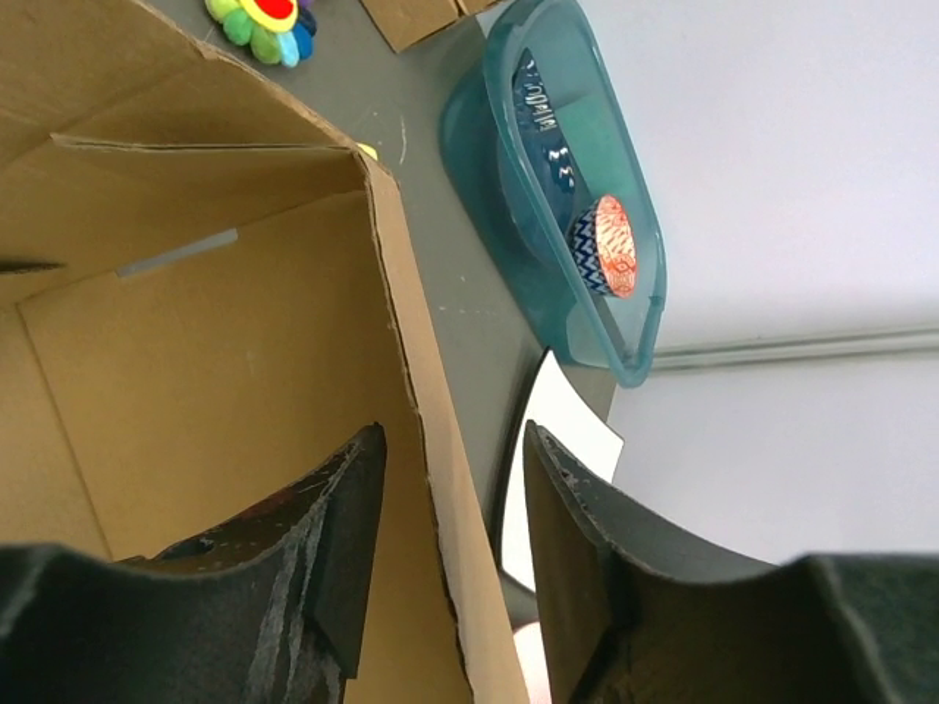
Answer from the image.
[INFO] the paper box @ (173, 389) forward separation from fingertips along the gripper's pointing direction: 4.6 cm
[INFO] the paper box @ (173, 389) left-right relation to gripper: left
